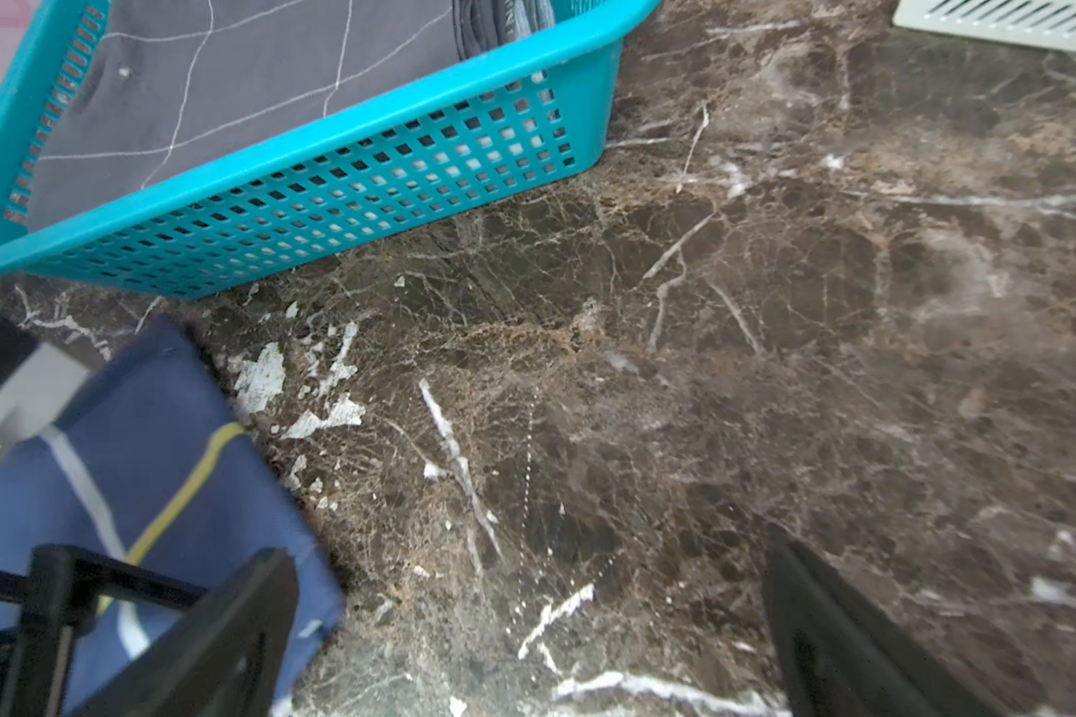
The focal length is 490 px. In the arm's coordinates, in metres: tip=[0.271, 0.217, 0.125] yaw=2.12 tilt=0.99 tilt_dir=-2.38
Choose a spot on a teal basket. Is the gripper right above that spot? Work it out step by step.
Teal basket: at (497, 126)
Spot straight below the gripper: (613, 578)
Offset right in the picture ~ -0.025 m
Offset up in the picture ~ 0.156 m
Picture right, in the arm's axes = (cos(yaw), sin(yaw)) = (cos(2.12), sin(2.12)) = (-0.522, 0.853)
Picture up, in the arm's axes = (-sin(yaw), cos(yaw)) = (-0.853, -0.522)
Move = offset right * picture right + offset up * picture up = -0.025 * (-0.522, 0.853) + 0.156 * (-0.853, -0.522) = (-0.120, -0.103) m
Target = tip + move = (0.271, 0.217) + (-0.120, -0.103) = (0.151, 0.114) m
Length of the move = sqrt((-0.120)**2 + (-0.103)**2) = 0.158 m
Lined up (within 0.02 m)? 0.158 >= 0.02, so no
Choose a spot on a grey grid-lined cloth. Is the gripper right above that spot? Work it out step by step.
Grey grid-lined cloth: at (307, 17)
Spot straight below the gripper: (613, 578)
Offset right in the picture ~ -0.136 m
Offset up in the picture ~ 0.253 m
Picture right, in the arm's axes = (cos(yaw), sin(yaw)) = (cos(2.12), sin(2.12)) = (-0.522, 0.853)
Picture up, in the arm's axes = (-sin(yaw), cos(yaw)) = (-0.853, -0.522)
Move = offset right * picture right + offset up * picture up = -0.136 * (-0.522, 0.853) + 0.253 * (-0.853, -0.522) = (-0.145, -0.248) m
Target = tip + move = (0.271, 0.217) + (-0.145, -0.248) = (0.126, -0.031) m
Length of the move = sqrt((-0.145)**2 + (-0.248)**2) = 0.287 m
Lined up (within 0.02 m)? 0.287 >= 0.02, so no
